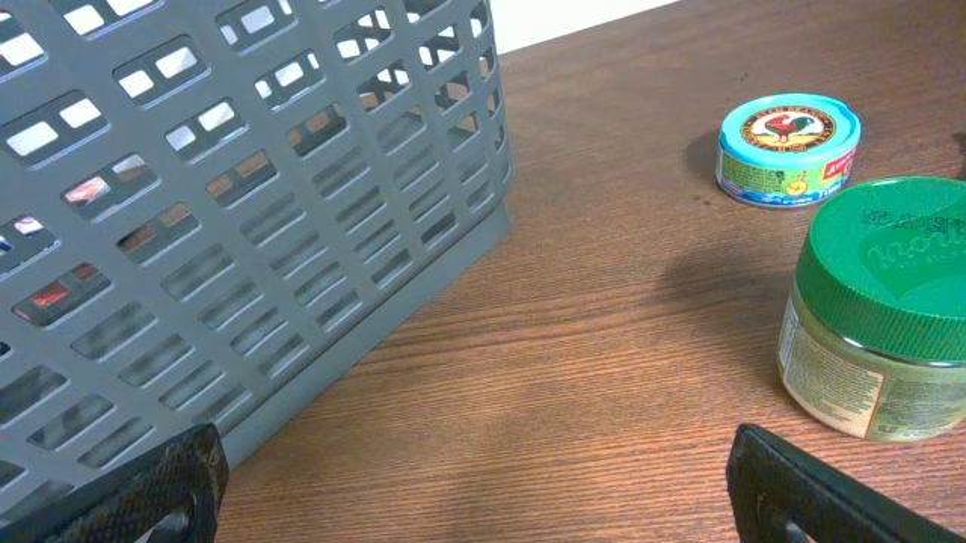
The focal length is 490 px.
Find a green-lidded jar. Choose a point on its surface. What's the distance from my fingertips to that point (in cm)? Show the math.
Where the fingertips would meet: at (477, 449), depth: about 9.5 cm
Green-lidded jar: at (873, 334), depth: about 15.7 cm
Ahead = object depth - fingertip depth = 15.7 - 9.5 = 6.2 cm
Right of the fingertips: about 12.8 cm
Down from the fingertips: about -1.4 cm
Distance = sqrt(ahead^2 + right^2 + down^2) = sqrt(6.2^2 + 12.8^2 + (-1.4)^2) = 14.3 cm
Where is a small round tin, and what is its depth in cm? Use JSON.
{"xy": [790, 133], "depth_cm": 28.9}
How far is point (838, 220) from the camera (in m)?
0.173
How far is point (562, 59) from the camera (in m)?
0.517
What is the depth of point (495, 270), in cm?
32.5
